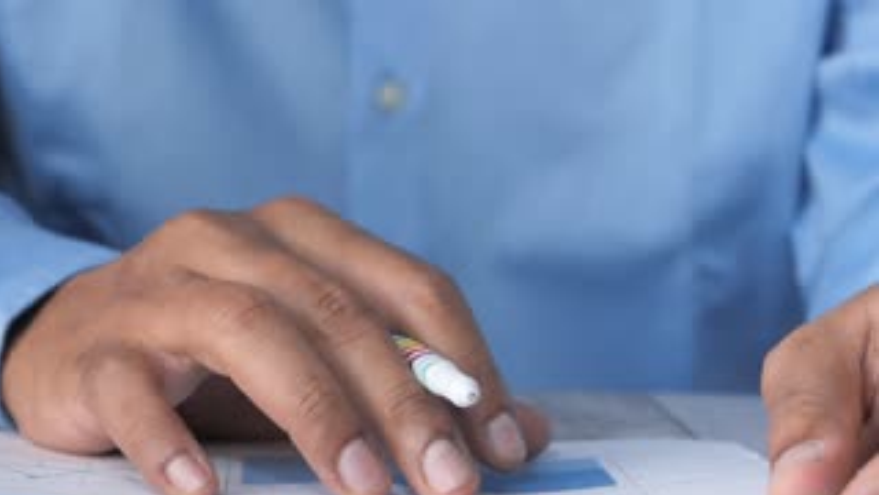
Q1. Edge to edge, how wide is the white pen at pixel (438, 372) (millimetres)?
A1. 10 millimeters

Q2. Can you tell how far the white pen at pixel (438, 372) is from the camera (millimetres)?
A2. 814 millimeters

